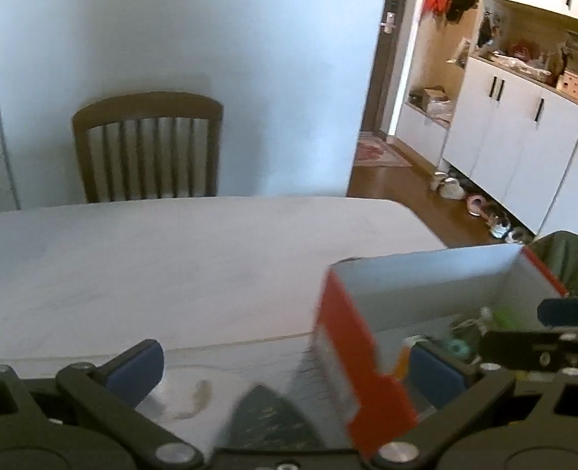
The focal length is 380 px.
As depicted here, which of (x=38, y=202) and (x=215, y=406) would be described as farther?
(x=38, y=202)

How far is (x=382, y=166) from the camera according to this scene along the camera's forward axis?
2738mm

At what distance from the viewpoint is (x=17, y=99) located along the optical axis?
924mm

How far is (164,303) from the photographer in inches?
16.41

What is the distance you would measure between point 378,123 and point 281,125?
211.4 cm

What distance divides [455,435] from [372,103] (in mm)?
3292

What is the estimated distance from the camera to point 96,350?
1.142ft

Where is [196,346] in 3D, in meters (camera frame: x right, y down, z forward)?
(-0.096, 0.116, 0.375)

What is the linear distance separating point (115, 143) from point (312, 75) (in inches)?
26.86

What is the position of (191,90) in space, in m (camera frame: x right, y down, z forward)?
(-0.312, -0.465, 1.129)

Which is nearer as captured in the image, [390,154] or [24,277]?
[24,277]

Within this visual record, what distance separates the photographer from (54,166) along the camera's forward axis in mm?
1099

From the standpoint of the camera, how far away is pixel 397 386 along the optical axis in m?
0.237

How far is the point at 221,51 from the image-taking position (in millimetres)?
1081

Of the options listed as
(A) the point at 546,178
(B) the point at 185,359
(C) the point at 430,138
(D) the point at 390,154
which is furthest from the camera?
(D) the point at 390,154

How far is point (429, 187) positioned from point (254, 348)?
8.056 ft

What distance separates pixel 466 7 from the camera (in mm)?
2342

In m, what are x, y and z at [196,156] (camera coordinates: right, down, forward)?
(-0.290, -0.247, 1.152)

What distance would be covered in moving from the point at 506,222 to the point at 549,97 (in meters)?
0.822

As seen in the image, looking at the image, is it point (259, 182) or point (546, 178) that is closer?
point (259, 182)

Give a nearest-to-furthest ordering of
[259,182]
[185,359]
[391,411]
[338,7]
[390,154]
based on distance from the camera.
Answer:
[391,411] → [185,359] → [338,7] → [259,182] → [390,154]

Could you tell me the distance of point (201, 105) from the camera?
1040 mm

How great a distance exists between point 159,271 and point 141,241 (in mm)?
71
